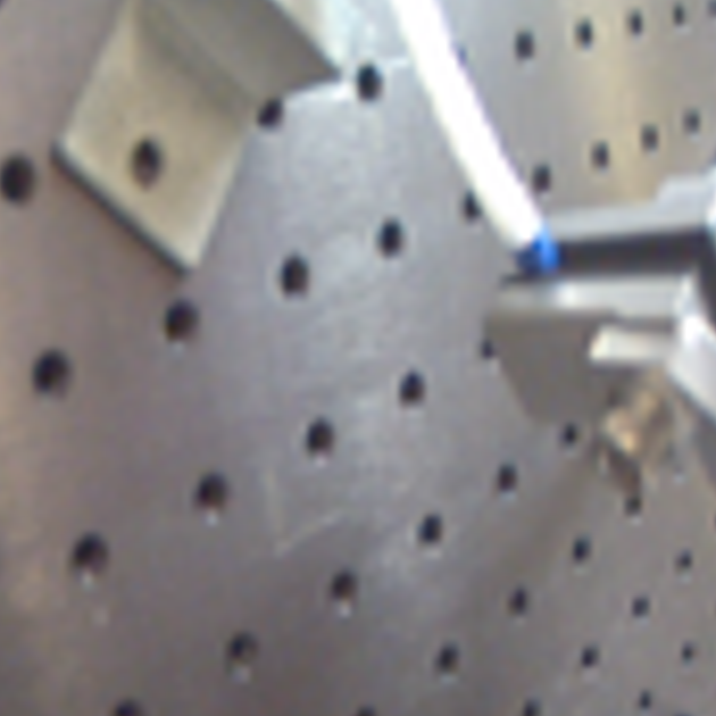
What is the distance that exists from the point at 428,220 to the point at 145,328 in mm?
67

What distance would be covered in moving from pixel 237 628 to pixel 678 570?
0.156 m

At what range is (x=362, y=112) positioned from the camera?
173 mm

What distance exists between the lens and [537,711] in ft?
0.717

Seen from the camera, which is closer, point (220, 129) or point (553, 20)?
point (220, 129)

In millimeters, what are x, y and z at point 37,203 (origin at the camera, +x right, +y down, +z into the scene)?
(-52, -18, 134)

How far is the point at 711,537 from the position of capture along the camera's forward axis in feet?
0.882

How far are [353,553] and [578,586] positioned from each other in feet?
0.254

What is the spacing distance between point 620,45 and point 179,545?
15.4 cm

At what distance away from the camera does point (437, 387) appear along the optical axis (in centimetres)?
18.9

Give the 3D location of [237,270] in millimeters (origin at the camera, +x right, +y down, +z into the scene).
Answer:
(-22, -12, 157)

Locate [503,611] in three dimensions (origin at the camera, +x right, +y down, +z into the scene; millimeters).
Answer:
(35, 46, 206)

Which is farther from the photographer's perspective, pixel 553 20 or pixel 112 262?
pixel 553 20

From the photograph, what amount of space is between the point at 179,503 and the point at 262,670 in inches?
1.25

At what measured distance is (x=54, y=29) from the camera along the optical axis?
0.133 metres

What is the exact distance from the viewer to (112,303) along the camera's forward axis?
0.469 ft

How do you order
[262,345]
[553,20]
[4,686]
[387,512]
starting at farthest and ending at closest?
[553,20] > [387,512] > [262,345] > [4,686]

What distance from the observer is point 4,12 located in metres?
0.128

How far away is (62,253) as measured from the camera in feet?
0.449

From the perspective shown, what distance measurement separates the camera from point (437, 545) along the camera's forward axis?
0.192 meters

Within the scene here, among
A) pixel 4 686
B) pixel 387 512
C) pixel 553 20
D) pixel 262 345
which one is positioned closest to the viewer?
pixel 4 686

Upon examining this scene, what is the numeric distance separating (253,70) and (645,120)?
132 mm

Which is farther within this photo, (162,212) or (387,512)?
(387,512)
